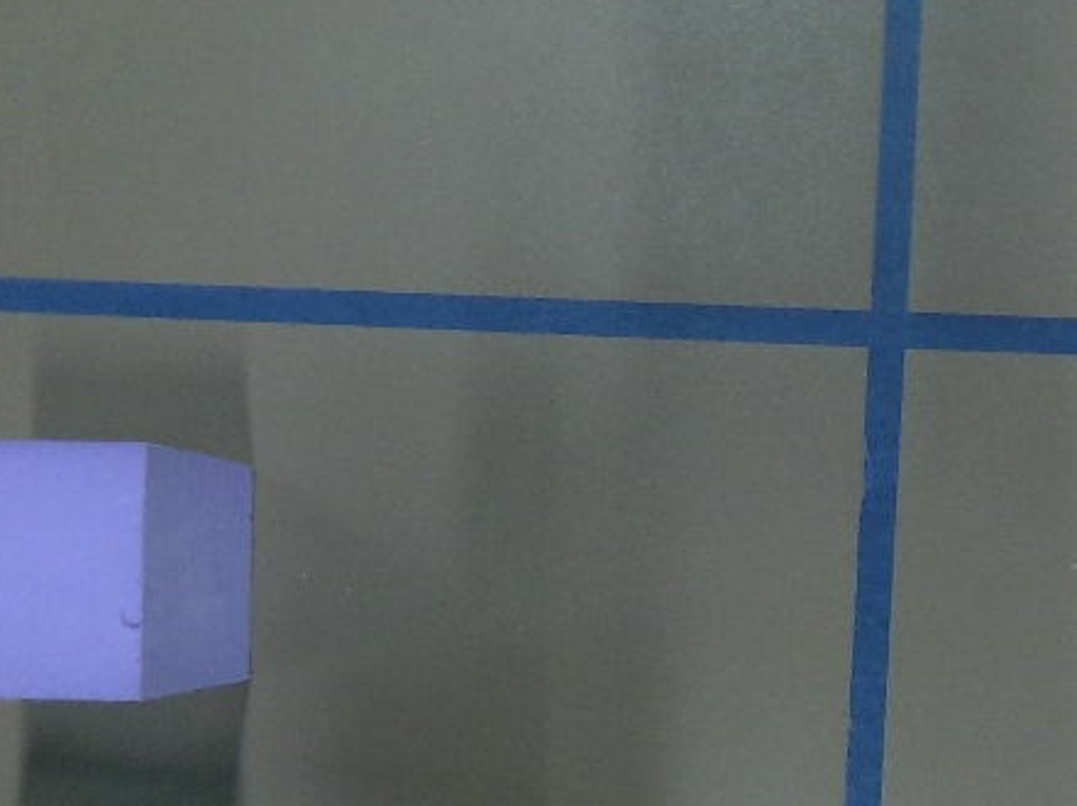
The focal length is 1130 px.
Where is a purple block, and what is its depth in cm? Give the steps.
Location: (67, 570)
Opposite edges: (68, 697), (75, 443)
Size in pixels = sqrt((75 - 68)^2 + (697 - 443)^2) = 254 px
True size: about 5.9 cm
Distance = focal length * true size / size in pixels = 1130 * 5.9 / 254 = 26.2 cm
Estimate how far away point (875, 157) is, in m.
0.312
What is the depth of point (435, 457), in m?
0.318
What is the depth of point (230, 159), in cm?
32.2
